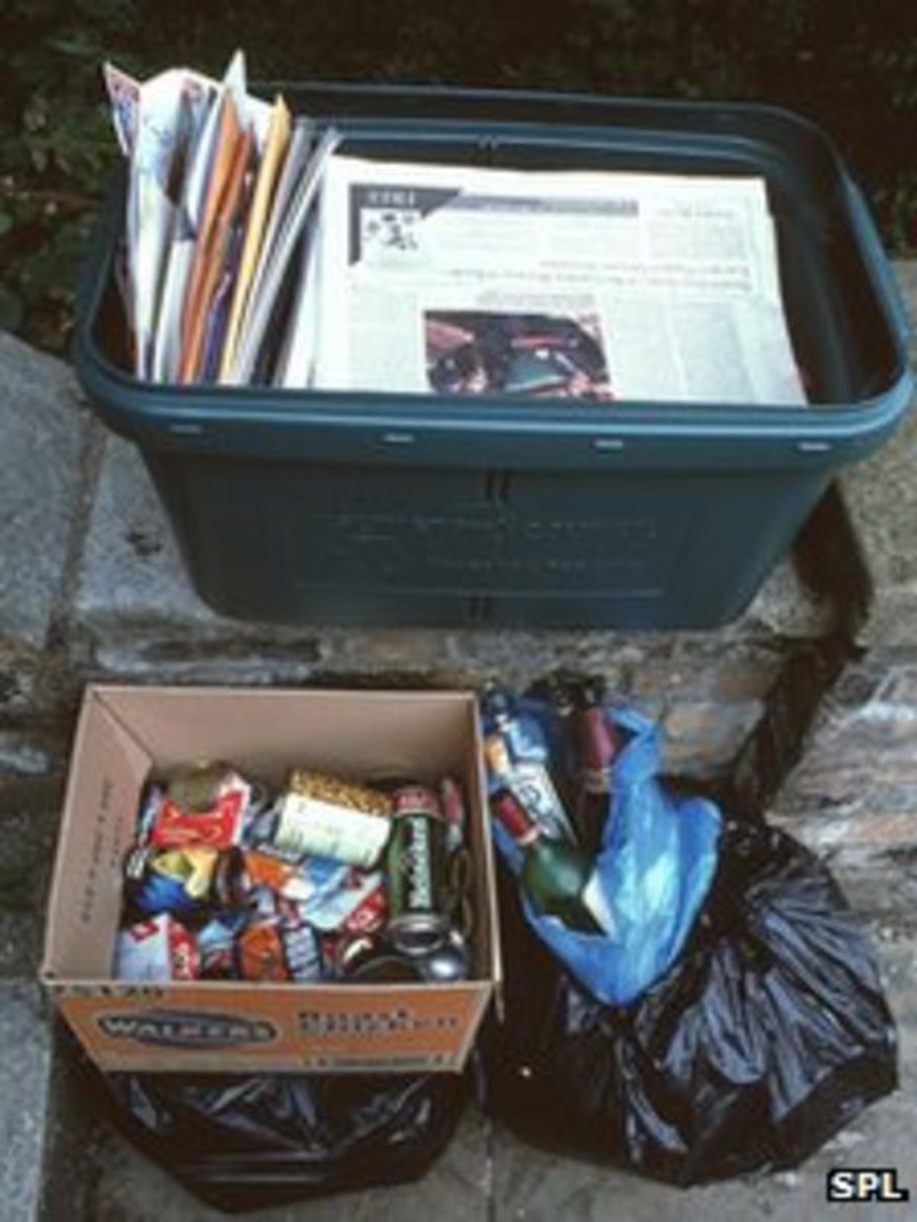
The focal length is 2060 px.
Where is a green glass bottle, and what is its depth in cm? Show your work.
Position in the image: (553, 870)
Edge pixels: (494, 792), (598, 933)
Size in the image = √((598 − 494)² + (933 − 792)²) = 175 px
Actual size ≈ 16.4 cm
Depth = focal length × actual size ÷ size in the image = 2060 × 16.4 ÷ 175 = 193.1 cm
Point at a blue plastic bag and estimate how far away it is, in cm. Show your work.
Position in the image: (631, 864)
Edge pixels: (625, 711), (634, 999)
Size in the image = √((634 − 625)² + (999 − 711)²) = 288 px
Actual size ≈ 26.9 cm
Depth = focal length × actual size ÷ size in the image = 2060 × 26.9 ÷ 288 = 192.4 cm
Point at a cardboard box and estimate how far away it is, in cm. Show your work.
Position in the image: (253, 1008)
Edge pixels: (63, 832), (495, 946)
Size in the image = √((495 − 63)² + (946 − 832)²) = 447 px
Actual size ≈ 40.7 cm
Depth = focal length × actual size ÷ size in the image = 2060 × 40.7 ÷ 447 = 187.6 cm
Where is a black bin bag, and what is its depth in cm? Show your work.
Position in the image: (701, 1030)
Edge pixels: (490, 1103), (875, 971)
Size in the image = √((875 − 490)² + (1103 − 971)²) = 407 px
Actual size ≈ 38.5 cm
Depth = focal length × actual size ÷ size in the image = 2060 × 38.5 ÷ 407 = 194.9 cm
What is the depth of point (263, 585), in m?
1.75
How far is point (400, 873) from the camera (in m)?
1.88
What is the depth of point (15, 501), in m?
1.90
